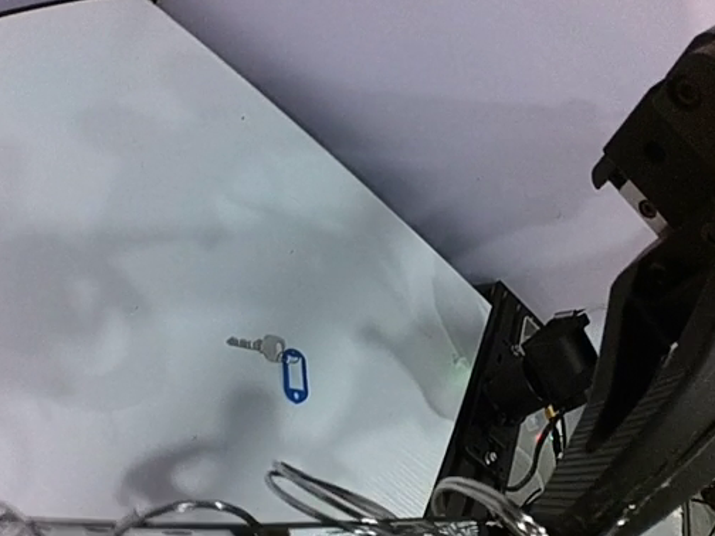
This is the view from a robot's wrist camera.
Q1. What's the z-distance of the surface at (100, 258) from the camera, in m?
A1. 0.353

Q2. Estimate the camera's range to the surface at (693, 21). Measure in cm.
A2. 42.1

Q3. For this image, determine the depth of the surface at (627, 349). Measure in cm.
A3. 9.2

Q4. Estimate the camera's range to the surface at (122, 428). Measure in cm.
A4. 29.0

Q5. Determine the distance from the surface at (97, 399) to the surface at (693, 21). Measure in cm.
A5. 69.0

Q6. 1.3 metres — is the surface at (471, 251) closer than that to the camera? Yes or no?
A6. Yes.

